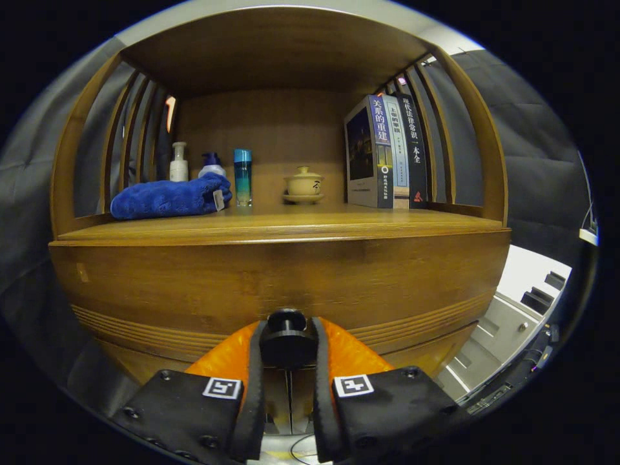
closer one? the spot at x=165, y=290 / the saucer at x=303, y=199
The spot at x=165, y=290.
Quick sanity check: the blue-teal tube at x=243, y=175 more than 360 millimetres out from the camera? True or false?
True.
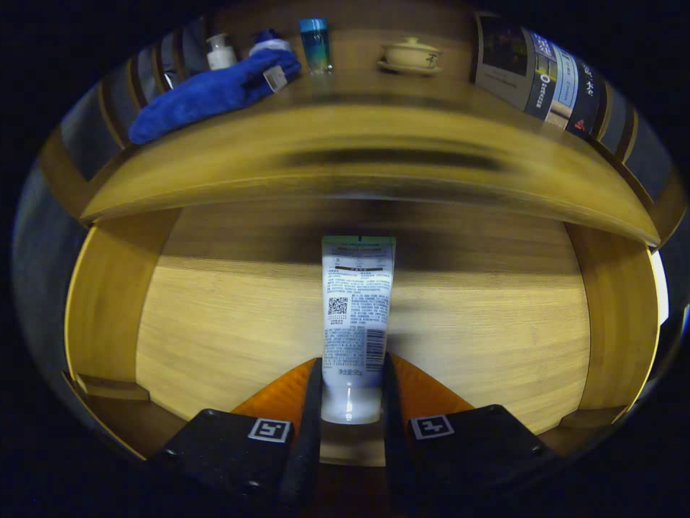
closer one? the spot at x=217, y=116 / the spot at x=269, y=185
The spot at x=269, y=185.
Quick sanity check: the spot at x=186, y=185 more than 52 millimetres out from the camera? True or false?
True.
